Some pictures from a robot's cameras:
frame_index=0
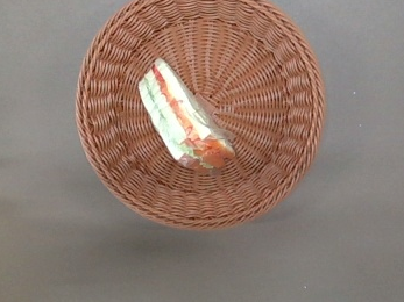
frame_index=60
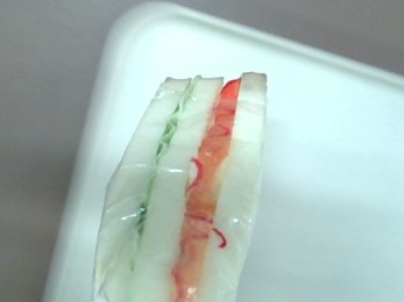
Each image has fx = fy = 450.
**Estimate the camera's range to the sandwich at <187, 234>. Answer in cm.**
12.9 centimetres.

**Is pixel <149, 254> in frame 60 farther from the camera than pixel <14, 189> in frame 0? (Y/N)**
N.

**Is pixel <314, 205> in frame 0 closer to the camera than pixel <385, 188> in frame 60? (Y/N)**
N.

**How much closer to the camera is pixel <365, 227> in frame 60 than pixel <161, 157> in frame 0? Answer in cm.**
28.2 centimetres.

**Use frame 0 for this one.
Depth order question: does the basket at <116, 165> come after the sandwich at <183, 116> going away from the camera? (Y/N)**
Y.

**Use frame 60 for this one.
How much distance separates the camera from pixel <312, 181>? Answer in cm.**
30.0 centimetres.

